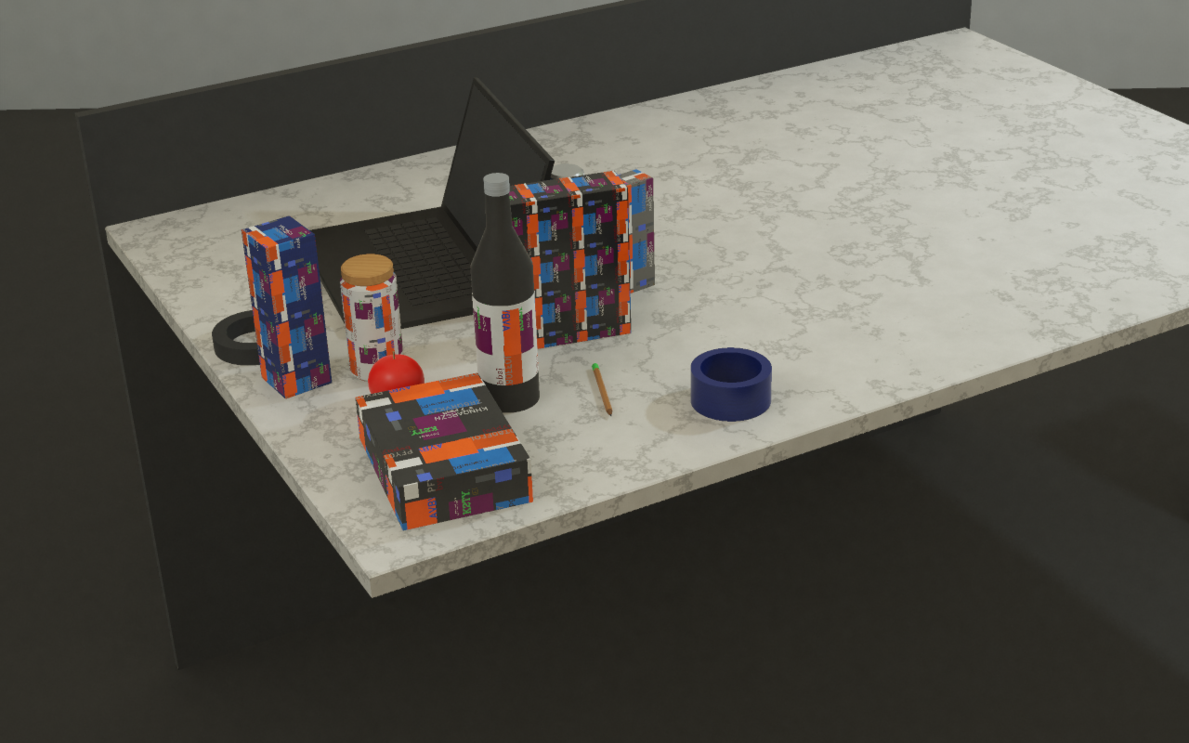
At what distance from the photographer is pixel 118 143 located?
2733 mm

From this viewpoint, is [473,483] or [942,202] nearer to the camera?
[473,483]

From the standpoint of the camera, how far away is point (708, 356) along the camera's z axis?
227.7 cm

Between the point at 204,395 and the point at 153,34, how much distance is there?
2.766 meters

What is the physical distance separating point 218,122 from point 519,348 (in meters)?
0.830

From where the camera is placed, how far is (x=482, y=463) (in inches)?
80.82

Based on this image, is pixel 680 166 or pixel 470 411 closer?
pixel 470 411

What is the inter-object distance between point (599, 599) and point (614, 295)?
3.531ft

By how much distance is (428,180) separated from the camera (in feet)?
9.499

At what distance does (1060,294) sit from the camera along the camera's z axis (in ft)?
8.183

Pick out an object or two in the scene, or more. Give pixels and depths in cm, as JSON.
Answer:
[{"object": "box", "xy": [287, 306], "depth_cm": 225.5}]

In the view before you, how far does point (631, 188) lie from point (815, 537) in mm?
1238

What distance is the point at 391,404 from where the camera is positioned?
2.173 m

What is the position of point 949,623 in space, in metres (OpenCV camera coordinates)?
(0.634, 0.450, 3.249)

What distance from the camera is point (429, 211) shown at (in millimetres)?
2765

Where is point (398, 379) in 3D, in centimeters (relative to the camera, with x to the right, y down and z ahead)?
(-24.1, 1.0, 224.1)

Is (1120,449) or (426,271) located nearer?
(426,271)

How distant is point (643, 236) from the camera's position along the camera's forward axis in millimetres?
2505
